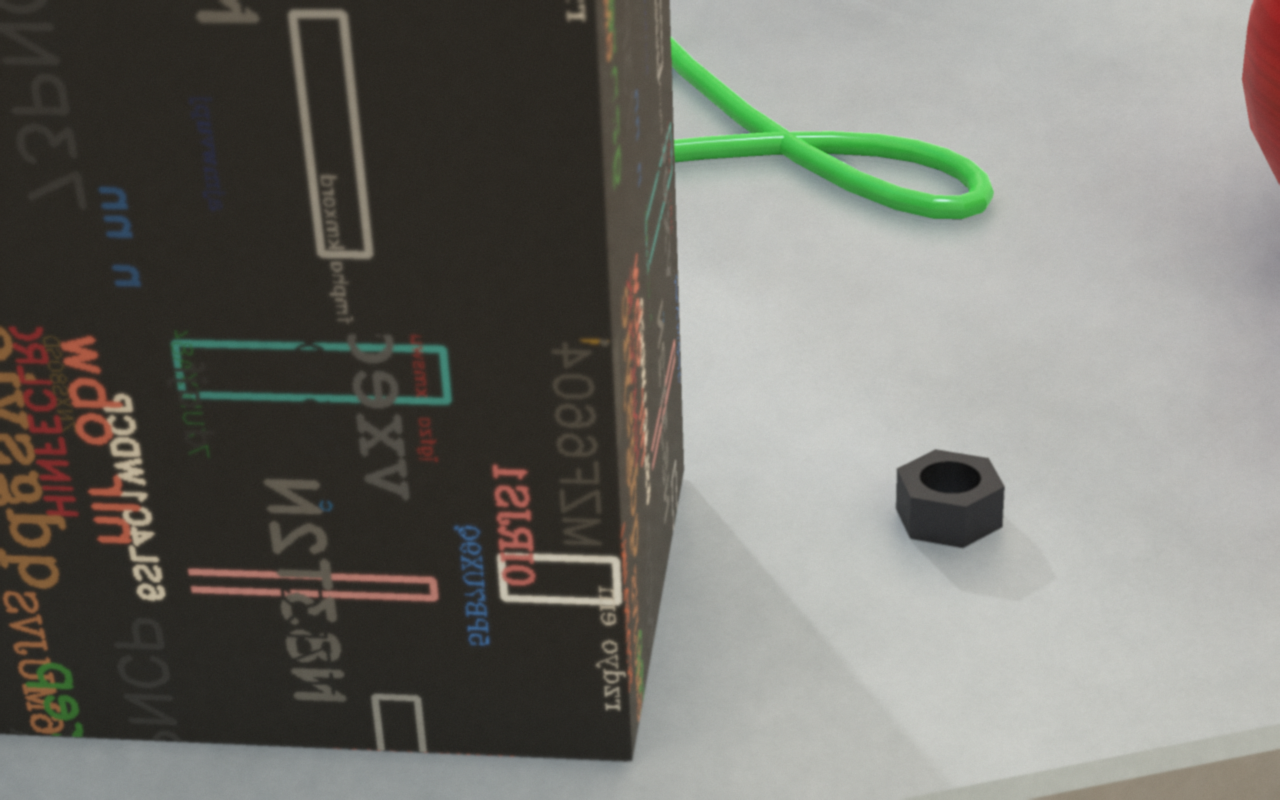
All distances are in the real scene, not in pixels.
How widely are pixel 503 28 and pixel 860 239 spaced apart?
0.170 m

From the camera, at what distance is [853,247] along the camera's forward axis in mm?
371

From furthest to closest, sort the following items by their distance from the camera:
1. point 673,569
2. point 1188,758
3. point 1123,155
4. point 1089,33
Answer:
point 1089,33, point 1123,155, point 673,569, point 1188,758

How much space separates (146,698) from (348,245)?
0.067 metres

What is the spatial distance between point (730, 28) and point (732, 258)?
10.8cm

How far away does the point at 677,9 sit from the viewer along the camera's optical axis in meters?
0.474

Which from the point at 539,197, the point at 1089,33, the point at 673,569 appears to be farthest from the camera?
the point at 1089,33

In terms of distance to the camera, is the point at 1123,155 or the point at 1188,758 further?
the point at 1123,155

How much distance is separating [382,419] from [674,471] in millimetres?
69

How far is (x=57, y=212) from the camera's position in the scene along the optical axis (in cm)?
22.7

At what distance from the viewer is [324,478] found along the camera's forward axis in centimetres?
24.0

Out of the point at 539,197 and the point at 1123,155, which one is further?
the point at 1123,155

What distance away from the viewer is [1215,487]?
11.92 inches

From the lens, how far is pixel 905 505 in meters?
0.294

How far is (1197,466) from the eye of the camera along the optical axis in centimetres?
30.8

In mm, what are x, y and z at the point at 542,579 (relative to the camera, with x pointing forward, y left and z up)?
(244, 11, -20)

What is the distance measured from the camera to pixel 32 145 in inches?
8.81

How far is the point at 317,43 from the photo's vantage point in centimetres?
21.5

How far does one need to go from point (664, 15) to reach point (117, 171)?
0.250 ft

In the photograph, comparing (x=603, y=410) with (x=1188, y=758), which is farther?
(x=1188, y=758)

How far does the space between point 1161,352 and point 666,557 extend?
0.094 metres

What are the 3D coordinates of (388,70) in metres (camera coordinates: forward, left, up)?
(0.215, 0.025, 0.032)

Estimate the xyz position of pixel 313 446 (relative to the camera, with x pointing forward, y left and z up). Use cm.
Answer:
(23.8, 3.5, -0.5)
